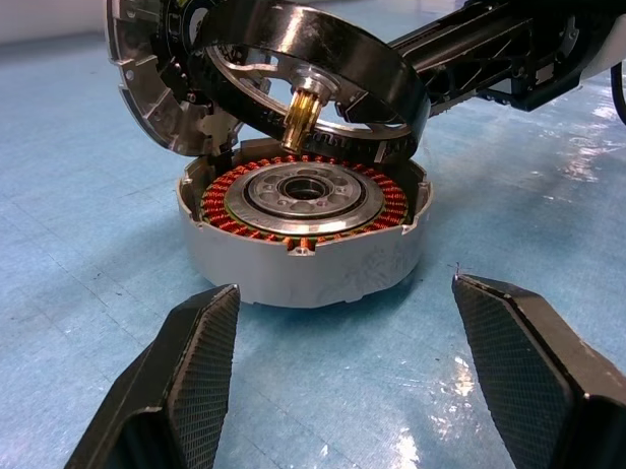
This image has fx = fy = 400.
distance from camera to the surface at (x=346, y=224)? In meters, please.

0.132

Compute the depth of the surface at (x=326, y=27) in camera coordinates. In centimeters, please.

9.7

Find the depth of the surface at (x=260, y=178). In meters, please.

0.153

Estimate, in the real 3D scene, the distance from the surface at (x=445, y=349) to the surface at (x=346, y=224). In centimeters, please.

5.2

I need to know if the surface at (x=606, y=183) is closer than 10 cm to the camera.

no

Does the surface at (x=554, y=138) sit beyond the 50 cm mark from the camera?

no

